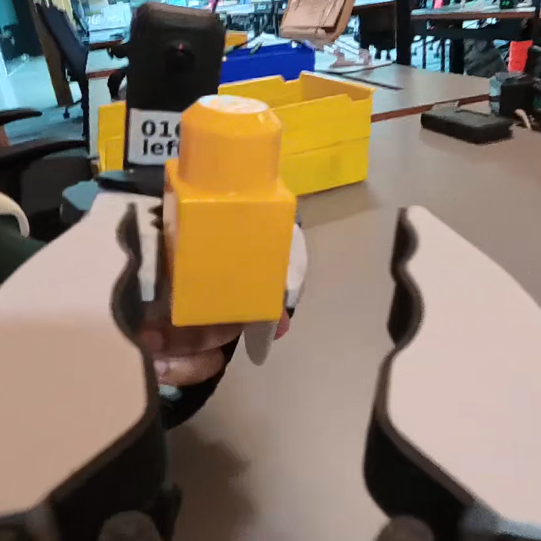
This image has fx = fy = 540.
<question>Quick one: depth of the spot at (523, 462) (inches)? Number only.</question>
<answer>2.8</answer>
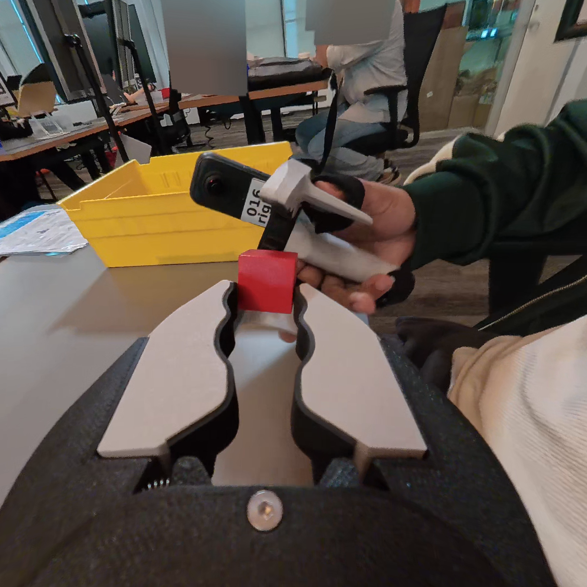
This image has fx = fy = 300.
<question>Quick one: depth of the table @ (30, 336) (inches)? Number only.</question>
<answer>12.3</answer>
